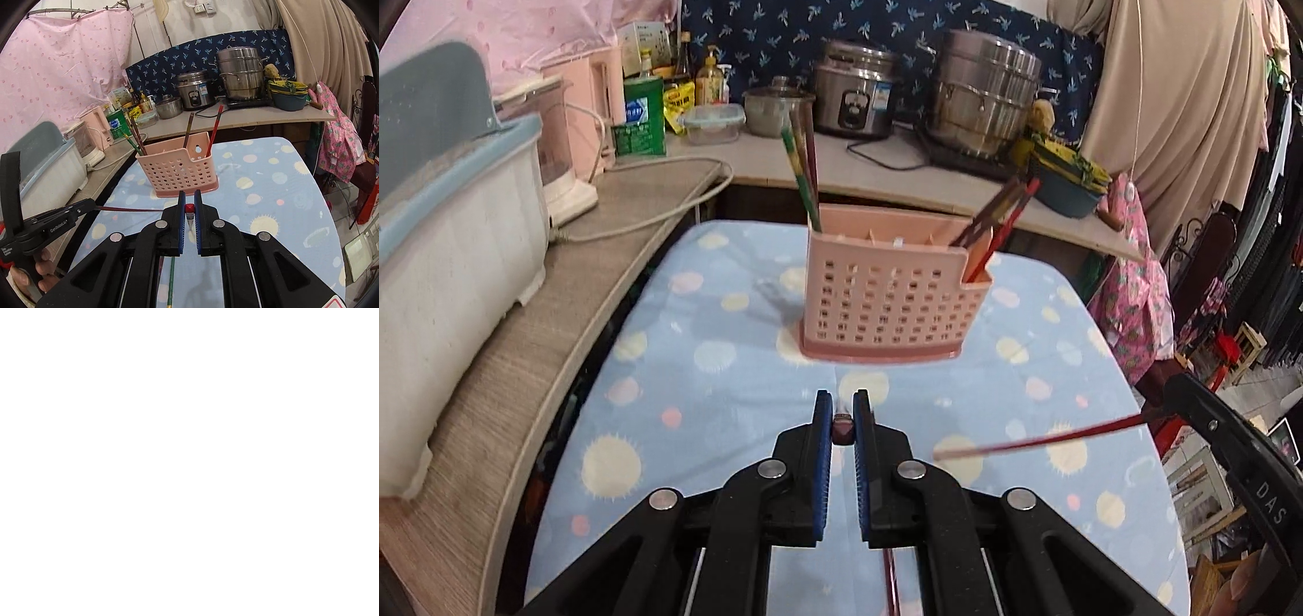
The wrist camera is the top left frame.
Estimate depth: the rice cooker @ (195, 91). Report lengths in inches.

34.5

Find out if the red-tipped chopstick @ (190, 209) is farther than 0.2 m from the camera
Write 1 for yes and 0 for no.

0

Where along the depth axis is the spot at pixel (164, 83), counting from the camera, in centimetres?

116.5

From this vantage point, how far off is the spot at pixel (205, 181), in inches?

15.0

